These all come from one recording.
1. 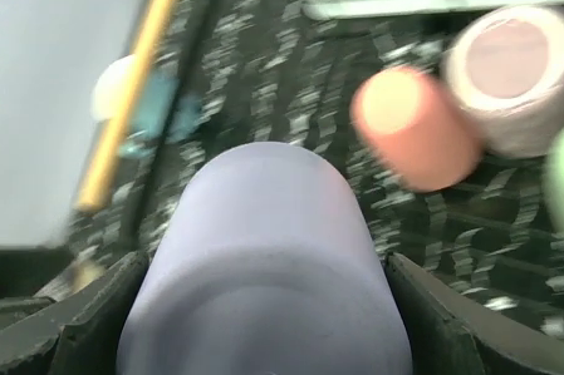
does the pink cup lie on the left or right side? right
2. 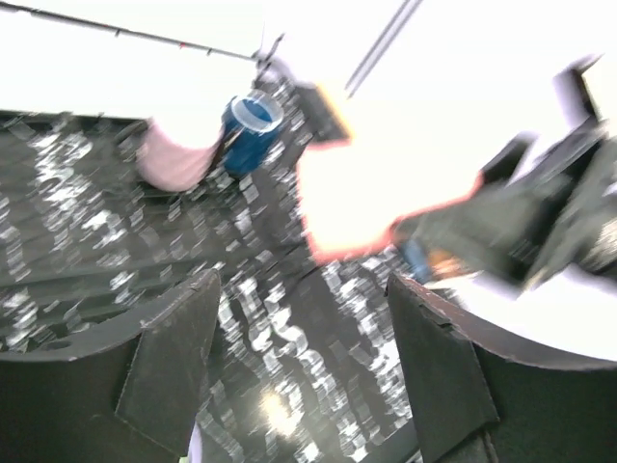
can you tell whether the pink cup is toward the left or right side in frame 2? left
